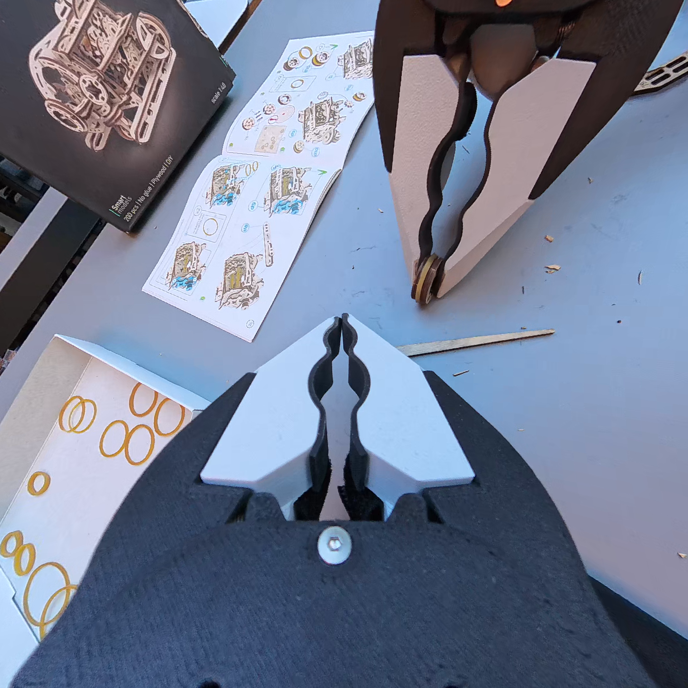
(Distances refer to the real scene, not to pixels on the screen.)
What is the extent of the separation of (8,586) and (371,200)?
387mm

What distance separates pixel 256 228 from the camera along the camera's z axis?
0.236 m

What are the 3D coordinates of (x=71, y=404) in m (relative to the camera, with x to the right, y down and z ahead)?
(-0.235, 0.052, 0.249)

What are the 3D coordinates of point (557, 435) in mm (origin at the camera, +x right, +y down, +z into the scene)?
(100, 43, 135)

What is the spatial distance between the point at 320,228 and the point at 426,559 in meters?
0.213

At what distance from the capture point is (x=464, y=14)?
0.098 meters

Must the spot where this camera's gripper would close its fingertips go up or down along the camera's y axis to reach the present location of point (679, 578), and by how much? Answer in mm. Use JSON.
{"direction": "down", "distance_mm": 103}

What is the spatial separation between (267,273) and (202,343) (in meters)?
0.073

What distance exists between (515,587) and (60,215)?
532 mm

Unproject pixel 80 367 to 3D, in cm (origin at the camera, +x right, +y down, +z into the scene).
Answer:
(-23.1, 2.1, 25.2)

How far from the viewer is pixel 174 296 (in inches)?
9.72

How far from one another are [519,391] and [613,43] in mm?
129

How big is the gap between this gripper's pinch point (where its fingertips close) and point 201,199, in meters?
0.211

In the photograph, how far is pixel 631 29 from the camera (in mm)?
85

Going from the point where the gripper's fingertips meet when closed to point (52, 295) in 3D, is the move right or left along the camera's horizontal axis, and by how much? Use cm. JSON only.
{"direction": "left", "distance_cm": 32.8}

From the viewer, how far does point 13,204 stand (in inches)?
35.90

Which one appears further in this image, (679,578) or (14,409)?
(14,409)

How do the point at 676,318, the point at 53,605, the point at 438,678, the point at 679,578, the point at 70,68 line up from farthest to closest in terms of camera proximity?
the point at 70,68 → the point at 53,605 → the point at 676,318 → the point at 679,578 → the point at 438,678

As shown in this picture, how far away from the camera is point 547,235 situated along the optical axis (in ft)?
0.536

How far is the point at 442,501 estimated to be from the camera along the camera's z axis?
0.060 metres

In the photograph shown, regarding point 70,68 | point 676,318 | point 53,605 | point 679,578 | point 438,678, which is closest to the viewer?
point 438,678

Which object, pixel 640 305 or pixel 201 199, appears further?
pixel 201 199

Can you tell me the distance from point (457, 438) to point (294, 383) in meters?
0.050

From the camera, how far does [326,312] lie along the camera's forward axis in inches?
7.70

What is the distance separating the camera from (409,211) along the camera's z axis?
144 mm

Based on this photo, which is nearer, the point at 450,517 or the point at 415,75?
the point at 450,517

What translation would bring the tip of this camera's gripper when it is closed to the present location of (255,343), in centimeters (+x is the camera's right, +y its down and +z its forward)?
(-6.3, 1.4, 5.4)
